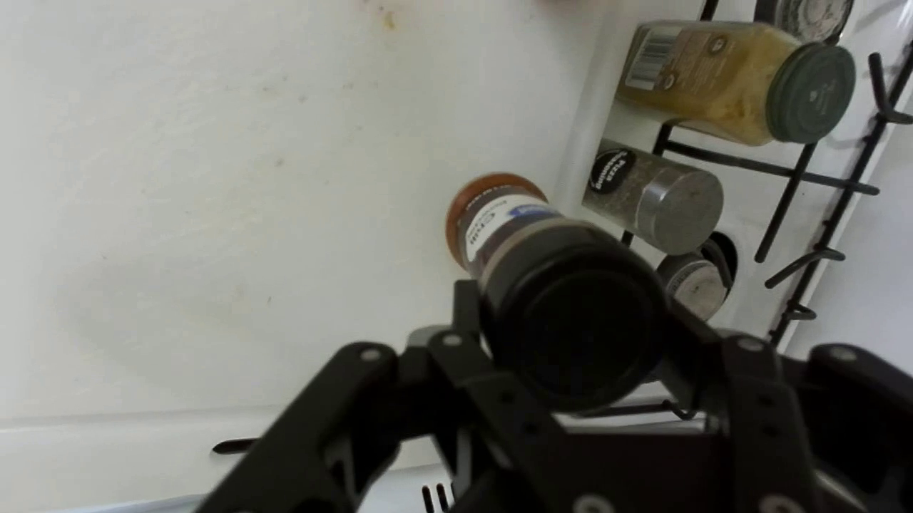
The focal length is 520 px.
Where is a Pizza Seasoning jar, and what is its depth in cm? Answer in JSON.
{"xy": [652, 196], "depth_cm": 25.5}
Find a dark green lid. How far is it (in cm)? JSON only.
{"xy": [812, 94], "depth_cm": 22.9}
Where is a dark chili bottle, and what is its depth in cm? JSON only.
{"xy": [499, 224], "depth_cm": 17.5}
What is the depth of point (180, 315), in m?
0.233
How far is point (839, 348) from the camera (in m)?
0.118
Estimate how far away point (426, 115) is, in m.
0.239
